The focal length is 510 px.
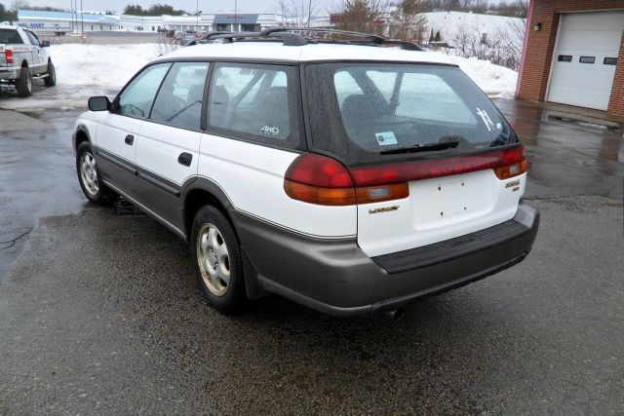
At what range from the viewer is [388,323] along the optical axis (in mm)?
3309

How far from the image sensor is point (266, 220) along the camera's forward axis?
107 inches

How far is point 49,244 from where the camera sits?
14.5 feet

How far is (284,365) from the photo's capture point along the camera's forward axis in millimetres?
2850

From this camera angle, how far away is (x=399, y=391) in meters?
2.66

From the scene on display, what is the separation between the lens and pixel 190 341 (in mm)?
3045

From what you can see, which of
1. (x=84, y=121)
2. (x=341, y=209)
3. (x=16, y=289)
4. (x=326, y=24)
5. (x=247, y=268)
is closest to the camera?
(x=341, y=209)

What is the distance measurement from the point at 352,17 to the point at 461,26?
839 inches

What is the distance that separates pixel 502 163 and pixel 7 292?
3400 millimetres

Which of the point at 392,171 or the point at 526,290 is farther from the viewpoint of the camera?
the point at 526,290

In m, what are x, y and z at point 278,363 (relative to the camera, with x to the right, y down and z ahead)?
(-0.19, 0.87, 2.86)

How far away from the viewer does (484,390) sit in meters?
2.68

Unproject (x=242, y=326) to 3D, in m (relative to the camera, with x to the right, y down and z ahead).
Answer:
(-0.44, 0.75, 3.22)

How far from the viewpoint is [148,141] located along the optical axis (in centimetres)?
392

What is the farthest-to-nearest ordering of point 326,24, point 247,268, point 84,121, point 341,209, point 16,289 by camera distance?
1. point 326,24
2. point 84,121
3. point 16,289
4. point 247,268
5. point 341,209

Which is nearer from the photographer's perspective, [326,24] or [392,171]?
[392,171]

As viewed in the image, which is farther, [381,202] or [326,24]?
[326,24]

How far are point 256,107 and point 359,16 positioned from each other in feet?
54.1

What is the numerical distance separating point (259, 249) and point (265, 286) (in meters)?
0.21

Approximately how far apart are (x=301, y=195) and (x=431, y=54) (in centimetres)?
152

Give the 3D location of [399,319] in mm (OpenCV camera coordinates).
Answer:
(557, 709, 3264)

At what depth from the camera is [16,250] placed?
14.0 feet

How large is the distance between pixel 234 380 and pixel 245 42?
2.27m
